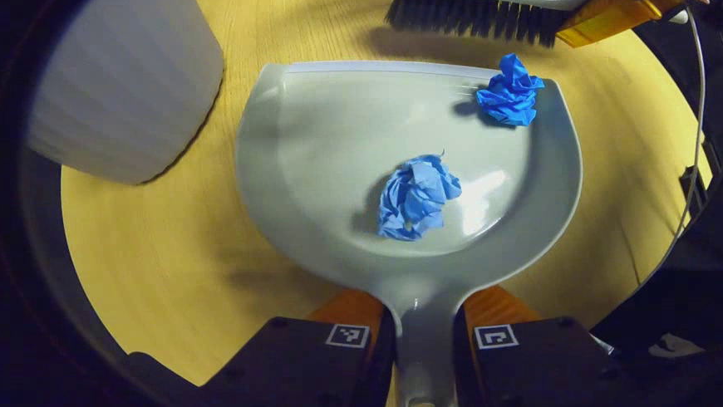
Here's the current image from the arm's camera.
In camera coordinates, the spot at (415, 72) has a depth of 13.8 cm.
Between the grey dustpan near (322, 138) and the spot at (318, 264), the lens is nearest to the spot at (318, 264).
Seen from the camera, of the spot at (399, 334) and the spot at (604, 311) the further one is the spot at (604, 311).
As the crow flies, the small broom near (482, 5) to the grey dustpan near (322, 138) is 13.7 cm.
The distance from the camera to the small broom near (482, 5) is 10.5 cm.
